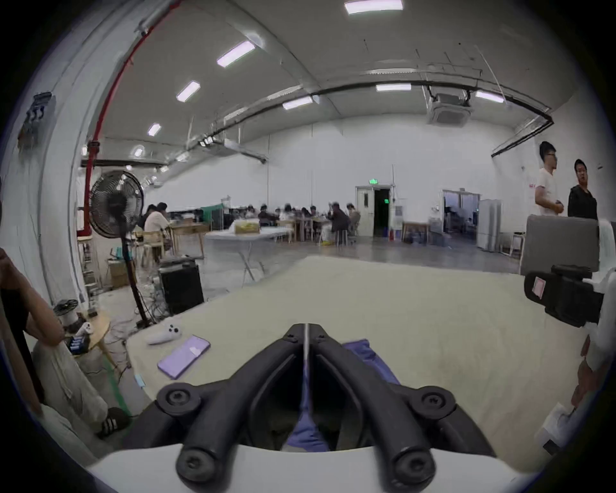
I want the one farther from the camera, point (410, 186) or the shirt near (366, 353). Reply in plain English. If it isn't there, say "missing".
Answer: Of point (410, 186) and the shirt near (366, 353), the one sitting further away is point (410, 186).
Distance from point (323, 185) to point (354, 142)? Give it in m. A rough figure will do. Reply in plain English.
Answer: The Euclidean distance from point (354, 142) to point (323, 185) measures 2.3 m.
